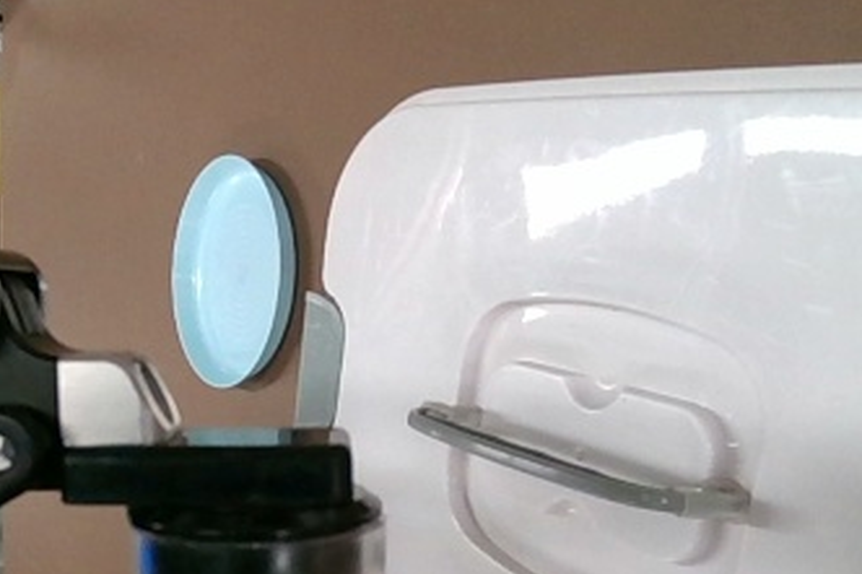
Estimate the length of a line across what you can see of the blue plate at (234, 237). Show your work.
Physical size ~ 18.4 cm
Edges: (233, 157), (233, 385)
Apparent size = 385 - 157 = 228 px
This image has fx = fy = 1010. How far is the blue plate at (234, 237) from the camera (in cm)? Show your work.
Distance = focal length * physical size / apparent size = 1010 * 18.4 / 228 = 81.5 cm
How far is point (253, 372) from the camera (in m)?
0.791
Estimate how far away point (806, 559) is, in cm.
26.4
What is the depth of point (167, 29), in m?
0.931
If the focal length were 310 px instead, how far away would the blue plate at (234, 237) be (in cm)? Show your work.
Distance = focal length * physical size / apparent size = 310 * 18.4 / 228 = 25.0 cm
